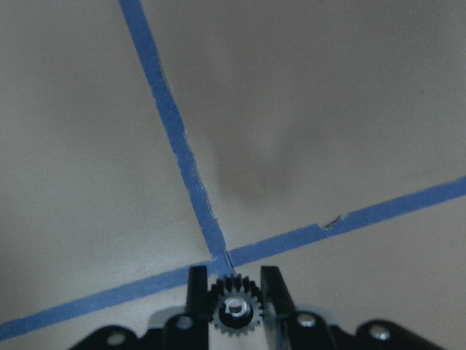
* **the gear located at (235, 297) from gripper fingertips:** 14 mm
